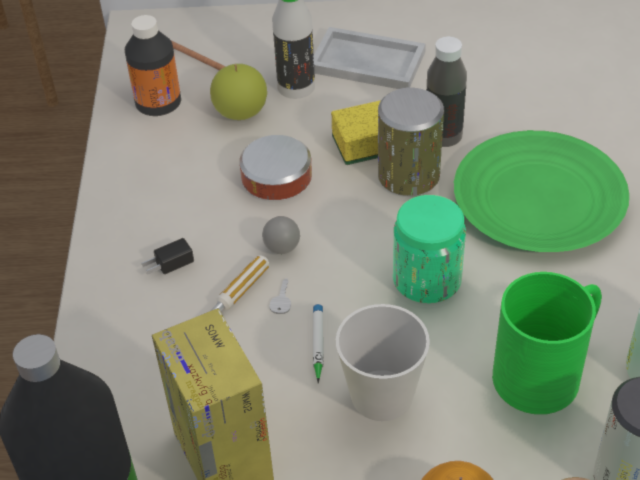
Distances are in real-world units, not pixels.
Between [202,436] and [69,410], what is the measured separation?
178 mm

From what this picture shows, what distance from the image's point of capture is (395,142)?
4.189 ft

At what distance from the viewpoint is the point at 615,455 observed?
1006 millimetres

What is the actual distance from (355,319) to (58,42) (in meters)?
2.16

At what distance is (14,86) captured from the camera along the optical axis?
292.7 cm

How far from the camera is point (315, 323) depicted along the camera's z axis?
120.0 cm

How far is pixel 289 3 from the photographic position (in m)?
1.37

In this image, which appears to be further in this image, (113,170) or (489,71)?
(489,71)

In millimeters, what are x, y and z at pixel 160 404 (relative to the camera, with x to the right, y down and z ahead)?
(-161, 166, 1149)

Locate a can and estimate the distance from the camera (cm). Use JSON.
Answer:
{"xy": [410, 141], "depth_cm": 126.9}

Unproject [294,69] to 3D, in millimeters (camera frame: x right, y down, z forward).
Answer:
(-32, -214, 1431)

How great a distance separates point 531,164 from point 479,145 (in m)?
0.07

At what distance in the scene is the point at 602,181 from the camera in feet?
4.35

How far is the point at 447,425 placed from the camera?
112.0 centimetres

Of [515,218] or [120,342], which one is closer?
[120,342]

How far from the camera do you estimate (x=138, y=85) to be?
1421mm

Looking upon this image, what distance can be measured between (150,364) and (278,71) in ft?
1.48

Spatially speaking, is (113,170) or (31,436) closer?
(31,436)

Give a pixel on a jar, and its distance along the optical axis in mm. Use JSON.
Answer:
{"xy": [428, 249], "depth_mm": 1161}
